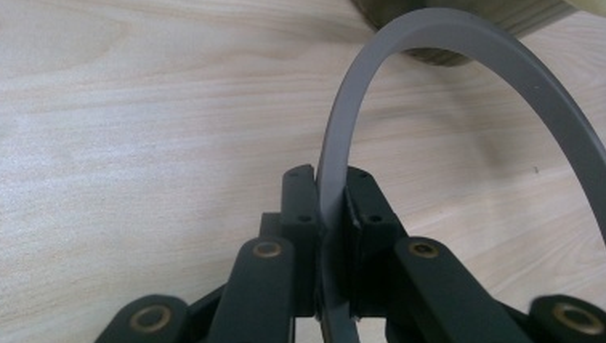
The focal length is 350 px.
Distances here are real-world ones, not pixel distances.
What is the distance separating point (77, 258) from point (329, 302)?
94mm

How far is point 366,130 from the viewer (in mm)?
205

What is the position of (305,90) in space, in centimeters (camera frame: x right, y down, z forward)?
(0.1, -4.4, 18.9)

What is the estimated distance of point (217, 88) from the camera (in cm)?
16.2

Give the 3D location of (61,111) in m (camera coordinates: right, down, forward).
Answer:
(-0.091, -0.023, 0.127)

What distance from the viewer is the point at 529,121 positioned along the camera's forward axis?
31.1 centimetres

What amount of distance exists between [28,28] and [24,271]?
9.0cm

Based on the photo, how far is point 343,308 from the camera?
83mm

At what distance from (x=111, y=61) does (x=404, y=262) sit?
0.451 ft

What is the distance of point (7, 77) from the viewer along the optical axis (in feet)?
0.396

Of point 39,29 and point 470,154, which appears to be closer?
point 39,29

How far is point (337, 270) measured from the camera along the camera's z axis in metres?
0.086

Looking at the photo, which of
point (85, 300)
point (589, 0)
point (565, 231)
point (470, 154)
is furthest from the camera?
point (565, 231)

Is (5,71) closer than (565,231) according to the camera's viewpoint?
Yes

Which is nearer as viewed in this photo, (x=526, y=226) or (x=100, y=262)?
(x=100, y=262)

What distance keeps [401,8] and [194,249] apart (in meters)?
0.179

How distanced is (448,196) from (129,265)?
191 millimetres

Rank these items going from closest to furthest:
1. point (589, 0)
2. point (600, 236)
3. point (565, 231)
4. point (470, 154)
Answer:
point (589, 0) < point (470, 154) < point (565, 231) < point (600, 236)

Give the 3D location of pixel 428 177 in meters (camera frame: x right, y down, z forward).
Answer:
(0.080, 0.004, 0.224)

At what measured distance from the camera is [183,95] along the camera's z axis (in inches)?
6.01

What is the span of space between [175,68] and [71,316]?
106mm

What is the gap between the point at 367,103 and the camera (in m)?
0.212

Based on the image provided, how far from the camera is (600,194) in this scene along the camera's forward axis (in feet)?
0.647
